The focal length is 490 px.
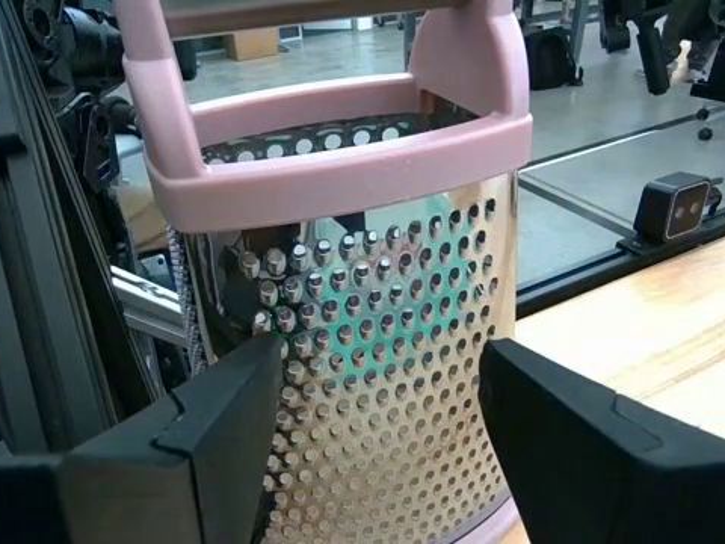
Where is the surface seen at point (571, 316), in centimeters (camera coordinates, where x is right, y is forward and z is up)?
(15.0, 36.0, -3.2)

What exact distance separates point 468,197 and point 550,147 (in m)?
3.009

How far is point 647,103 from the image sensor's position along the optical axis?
134.88 inches

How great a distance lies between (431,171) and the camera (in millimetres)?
129

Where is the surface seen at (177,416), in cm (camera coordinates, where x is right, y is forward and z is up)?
(-2.5, 6.6, -2.0)

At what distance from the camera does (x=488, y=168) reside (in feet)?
0.453

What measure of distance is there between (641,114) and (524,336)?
350.0 cm

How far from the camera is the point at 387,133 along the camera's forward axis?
0.188 m

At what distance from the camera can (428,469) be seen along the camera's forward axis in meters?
0.184

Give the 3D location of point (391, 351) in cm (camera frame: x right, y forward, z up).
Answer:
(0.9, 15.2, -2.4)

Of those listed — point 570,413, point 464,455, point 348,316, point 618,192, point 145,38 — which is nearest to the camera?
point 570,413

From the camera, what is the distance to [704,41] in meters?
0.734

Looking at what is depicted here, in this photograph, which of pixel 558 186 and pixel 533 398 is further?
pixel 558 186

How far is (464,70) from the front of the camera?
15.6 cm

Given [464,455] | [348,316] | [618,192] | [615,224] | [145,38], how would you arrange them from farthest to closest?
[618,192] > [615,224] > [464,455] > [348,316] > [145,38]

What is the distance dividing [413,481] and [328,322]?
3.18 inches

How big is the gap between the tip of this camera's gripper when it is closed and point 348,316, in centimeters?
3.3

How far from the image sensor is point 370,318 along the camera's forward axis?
5.69 inches

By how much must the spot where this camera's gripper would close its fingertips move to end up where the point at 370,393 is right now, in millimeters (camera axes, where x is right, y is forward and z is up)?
(-2, 44, -20)

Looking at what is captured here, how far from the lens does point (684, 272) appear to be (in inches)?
15.66

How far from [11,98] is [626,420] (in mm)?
165

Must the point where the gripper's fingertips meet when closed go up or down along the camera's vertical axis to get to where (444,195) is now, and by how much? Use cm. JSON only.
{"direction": "up", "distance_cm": 3.9}

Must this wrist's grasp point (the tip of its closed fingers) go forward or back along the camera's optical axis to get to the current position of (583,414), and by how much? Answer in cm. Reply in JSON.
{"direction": "back", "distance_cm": 4.0}

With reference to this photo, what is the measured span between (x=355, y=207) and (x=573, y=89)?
425.4cm

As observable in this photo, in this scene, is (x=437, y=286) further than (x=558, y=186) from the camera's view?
No

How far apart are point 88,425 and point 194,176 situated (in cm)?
6.9
